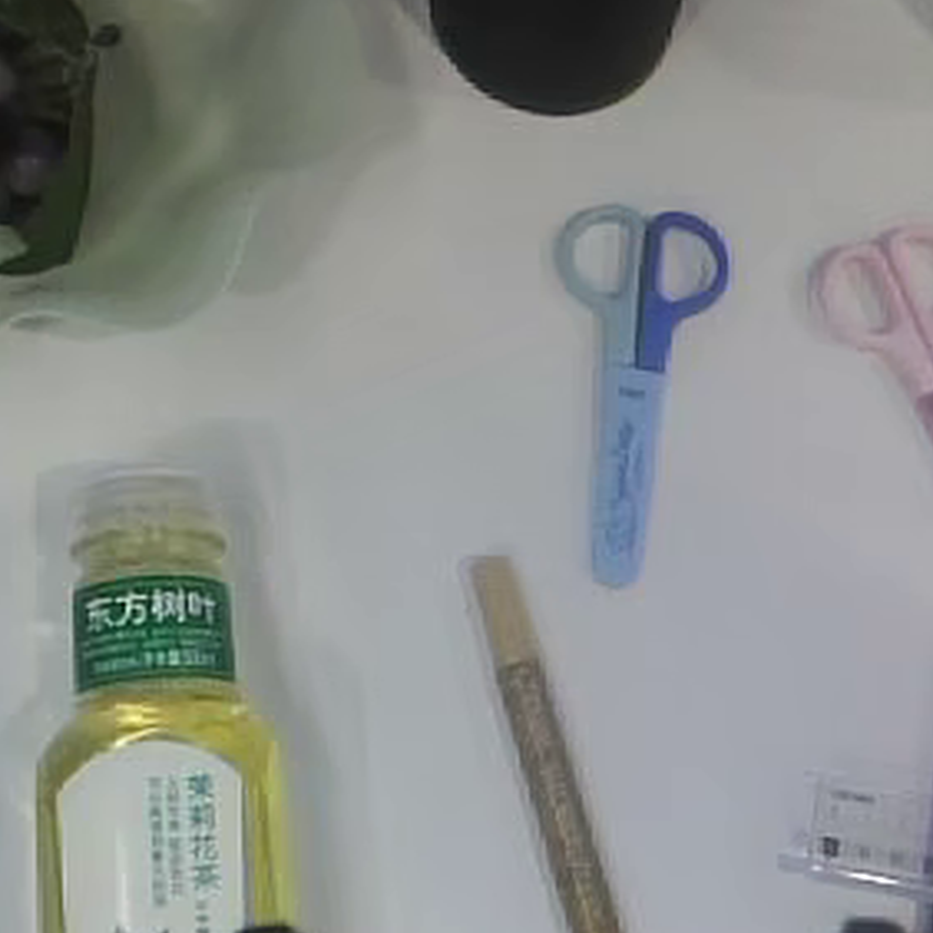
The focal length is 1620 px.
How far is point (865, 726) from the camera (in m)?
0.48
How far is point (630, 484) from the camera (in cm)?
48.5
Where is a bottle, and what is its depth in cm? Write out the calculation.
Position in the image: (160, 779)
Opposite edges: (39, 794), (284, 785)
Apparent size = sqrt((284 - 39)^2 + (794 - 785)^2) = 245 px
True size ≈ 5.9 cm
Distance from the camera = focal length * true size / apparent size = 1620 * 5.9 / 245 = 39.0 cm
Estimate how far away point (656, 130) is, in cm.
52.1
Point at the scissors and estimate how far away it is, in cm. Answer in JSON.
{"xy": [640, 315], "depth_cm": 49.9}
